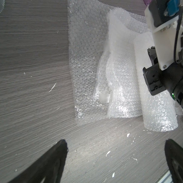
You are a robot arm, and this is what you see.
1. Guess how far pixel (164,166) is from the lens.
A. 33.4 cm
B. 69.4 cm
A
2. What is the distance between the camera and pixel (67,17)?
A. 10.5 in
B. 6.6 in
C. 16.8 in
A
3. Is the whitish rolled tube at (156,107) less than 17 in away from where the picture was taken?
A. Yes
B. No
A
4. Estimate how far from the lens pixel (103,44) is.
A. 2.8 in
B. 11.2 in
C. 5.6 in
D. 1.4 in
B
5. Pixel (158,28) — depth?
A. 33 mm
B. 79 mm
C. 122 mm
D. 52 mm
C
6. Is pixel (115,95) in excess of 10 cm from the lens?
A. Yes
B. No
A
